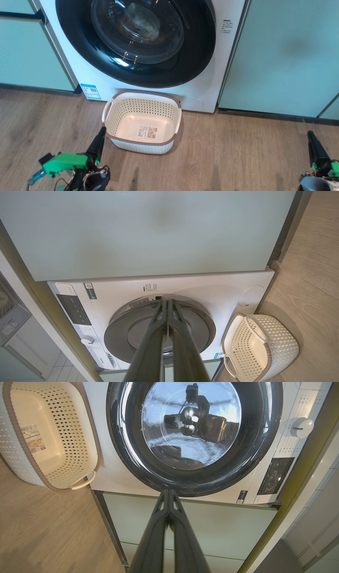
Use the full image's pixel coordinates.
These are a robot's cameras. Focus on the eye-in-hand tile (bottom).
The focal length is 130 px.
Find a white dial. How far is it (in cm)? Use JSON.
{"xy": [302, 427], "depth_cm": 34.8}
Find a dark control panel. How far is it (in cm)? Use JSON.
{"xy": [275, 474], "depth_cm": 44.2}
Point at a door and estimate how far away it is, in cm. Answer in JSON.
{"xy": [264, 434], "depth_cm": 36.6}
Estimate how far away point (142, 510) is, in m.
0.638
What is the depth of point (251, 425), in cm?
36.8
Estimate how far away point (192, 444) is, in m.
0.441
